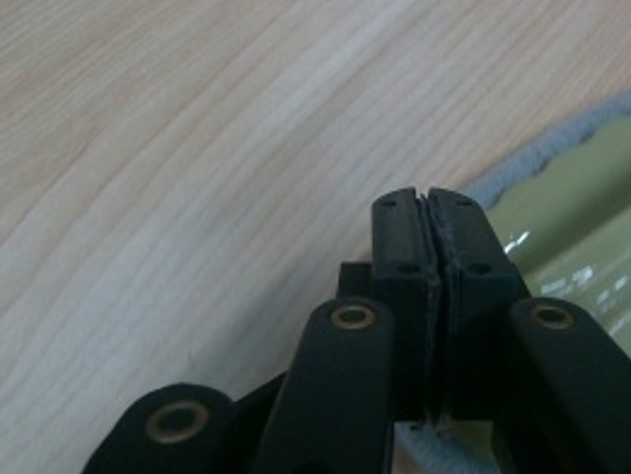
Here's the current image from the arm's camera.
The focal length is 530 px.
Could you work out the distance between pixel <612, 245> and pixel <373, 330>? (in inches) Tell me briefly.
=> Looks like 3.6 in.
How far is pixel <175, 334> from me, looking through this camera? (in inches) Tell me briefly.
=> Depth: 5.9 in.
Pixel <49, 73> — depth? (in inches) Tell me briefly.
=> Roughly 7.1 in.
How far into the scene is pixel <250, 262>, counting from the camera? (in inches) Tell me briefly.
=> Depth: 6.1 in.
